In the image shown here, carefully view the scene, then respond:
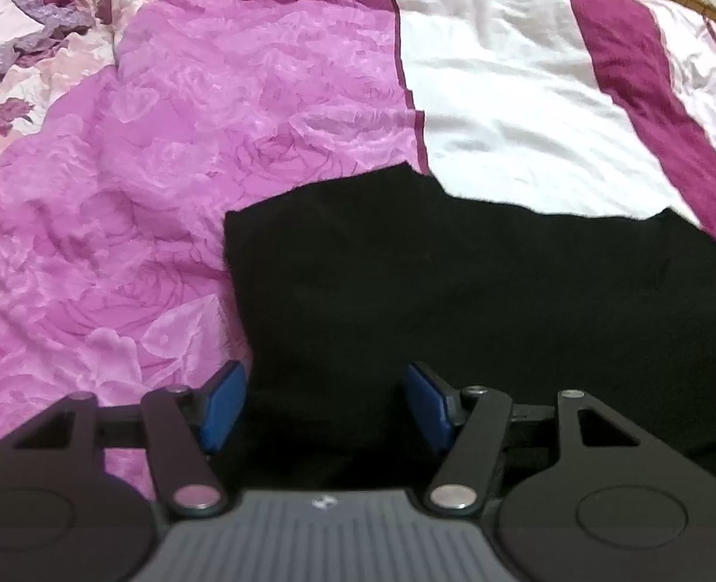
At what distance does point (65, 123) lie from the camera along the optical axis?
1.114 ft

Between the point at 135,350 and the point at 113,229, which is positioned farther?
the point at 113,229

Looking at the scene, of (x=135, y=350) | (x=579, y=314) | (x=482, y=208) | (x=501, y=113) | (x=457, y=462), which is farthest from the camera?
(x=501, y=113)

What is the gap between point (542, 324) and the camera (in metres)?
0.224

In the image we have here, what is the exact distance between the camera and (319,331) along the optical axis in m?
0.182

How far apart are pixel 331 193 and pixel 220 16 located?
54.3 cm

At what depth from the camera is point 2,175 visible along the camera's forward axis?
27.0cm

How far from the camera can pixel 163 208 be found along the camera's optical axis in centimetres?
25.0

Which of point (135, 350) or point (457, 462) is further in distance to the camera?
point (135, 350)

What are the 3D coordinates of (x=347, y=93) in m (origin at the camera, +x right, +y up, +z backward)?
(-0.008, 0.203, -0.420)

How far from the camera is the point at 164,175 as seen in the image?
28.5 cm

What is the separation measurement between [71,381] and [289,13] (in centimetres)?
64.9

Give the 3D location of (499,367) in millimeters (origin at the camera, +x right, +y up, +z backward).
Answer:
(67, -37, -200)

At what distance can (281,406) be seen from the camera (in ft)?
0.505

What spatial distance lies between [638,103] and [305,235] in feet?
1.753

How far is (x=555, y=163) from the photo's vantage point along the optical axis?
14.76 inches

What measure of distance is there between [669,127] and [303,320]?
592mm

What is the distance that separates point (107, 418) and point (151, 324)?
0.137 meters

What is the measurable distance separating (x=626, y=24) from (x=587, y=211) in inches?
17.70

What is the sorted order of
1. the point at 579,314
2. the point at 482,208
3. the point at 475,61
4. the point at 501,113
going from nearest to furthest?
the point at 579,314, the point at 482,208, the point at 501,113, the point at 475,61

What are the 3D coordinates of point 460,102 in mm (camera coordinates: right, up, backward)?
(111, 197, -426)

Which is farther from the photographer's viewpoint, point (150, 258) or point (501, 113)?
point (501, 113)

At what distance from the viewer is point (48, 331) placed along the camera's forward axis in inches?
7.52
